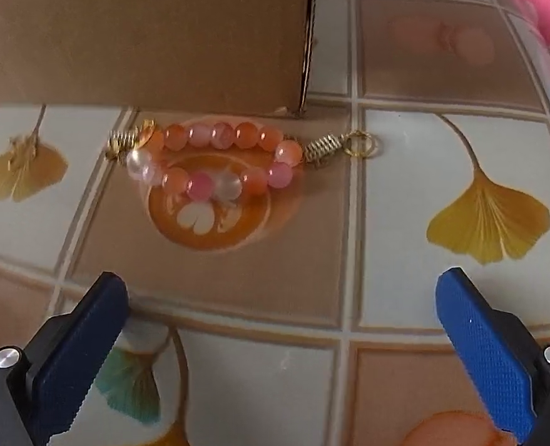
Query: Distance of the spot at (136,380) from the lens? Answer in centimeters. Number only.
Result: 10.5
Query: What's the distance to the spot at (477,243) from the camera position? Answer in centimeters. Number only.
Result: 12.0
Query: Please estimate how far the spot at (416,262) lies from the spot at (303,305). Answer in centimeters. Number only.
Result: 4.0
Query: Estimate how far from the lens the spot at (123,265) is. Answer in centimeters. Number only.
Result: 12.3
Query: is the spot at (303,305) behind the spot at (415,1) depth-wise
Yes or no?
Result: no
